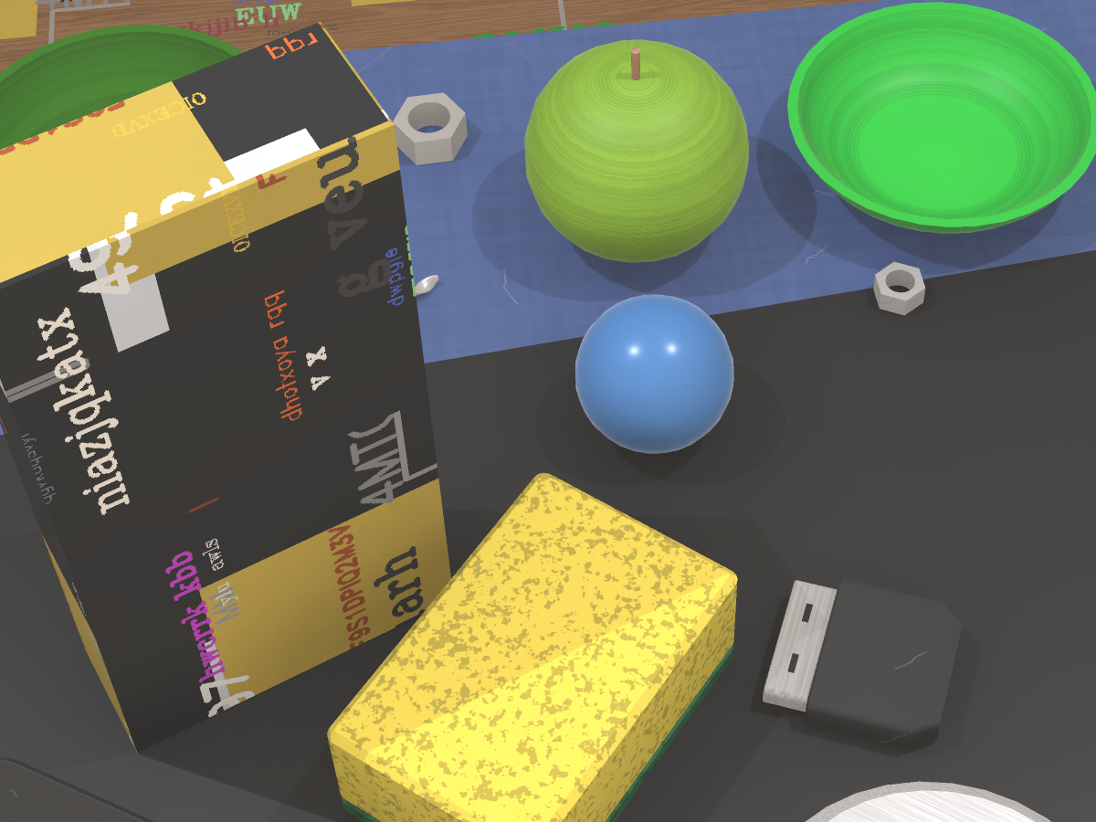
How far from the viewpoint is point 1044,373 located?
0.645 meters

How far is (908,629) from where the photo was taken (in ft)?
1.917

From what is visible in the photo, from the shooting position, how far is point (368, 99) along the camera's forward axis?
18.40 inches

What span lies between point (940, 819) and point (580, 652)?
0.423 ft

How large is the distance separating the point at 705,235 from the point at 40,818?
0.242m

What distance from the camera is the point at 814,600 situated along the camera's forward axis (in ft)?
1.945

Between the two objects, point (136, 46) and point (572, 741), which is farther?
point (136, 46)

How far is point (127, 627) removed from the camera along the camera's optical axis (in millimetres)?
542

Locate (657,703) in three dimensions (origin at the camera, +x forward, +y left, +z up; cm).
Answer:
(55.2, -2.6, -7.0)

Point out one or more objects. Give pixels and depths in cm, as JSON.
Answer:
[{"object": "ball", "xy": [654, 374], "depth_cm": 60.2}, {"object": "nut", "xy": [901, 279], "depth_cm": 66.4}]

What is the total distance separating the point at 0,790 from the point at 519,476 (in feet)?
0.525

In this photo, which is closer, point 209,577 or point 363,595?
point 209,577

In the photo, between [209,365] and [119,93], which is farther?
[119,93]

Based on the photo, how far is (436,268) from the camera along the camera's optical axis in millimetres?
676

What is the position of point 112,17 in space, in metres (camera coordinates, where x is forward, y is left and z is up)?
(1.635, 0.308, 0.278)

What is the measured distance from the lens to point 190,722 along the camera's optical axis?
0.585 m

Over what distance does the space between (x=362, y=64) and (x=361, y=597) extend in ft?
0.700

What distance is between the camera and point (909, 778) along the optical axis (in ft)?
1.875
